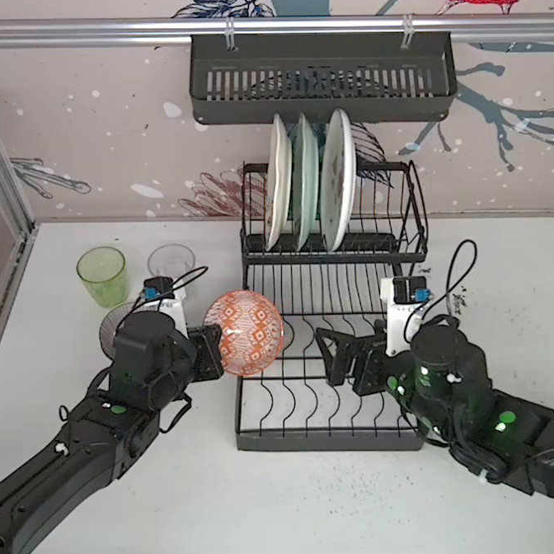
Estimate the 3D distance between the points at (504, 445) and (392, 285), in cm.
21.0
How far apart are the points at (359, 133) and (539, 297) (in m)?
0.454
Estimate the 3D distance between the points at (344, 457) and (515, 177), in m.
0.675
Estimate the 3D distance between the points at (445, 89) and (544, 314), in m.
0.448
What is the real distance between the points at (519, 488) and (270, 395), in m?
0.446
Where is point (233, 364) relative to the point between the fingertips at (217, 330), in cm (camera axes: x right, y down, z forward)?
2.6, 4.6, -2.8
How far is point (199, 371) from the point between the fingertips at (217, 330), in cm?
10.5
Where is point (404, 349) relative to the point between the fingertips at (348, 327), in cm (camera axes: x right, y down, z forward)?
5.5, 1.6, -8.9
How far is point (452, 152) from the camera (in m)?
1.168
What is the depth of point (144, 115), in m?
1.096
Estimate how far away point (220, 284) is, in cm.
113.3
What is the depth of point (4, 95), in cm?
106.2
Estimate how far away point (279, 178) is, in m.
0.785
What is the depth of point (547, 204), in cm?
126.0
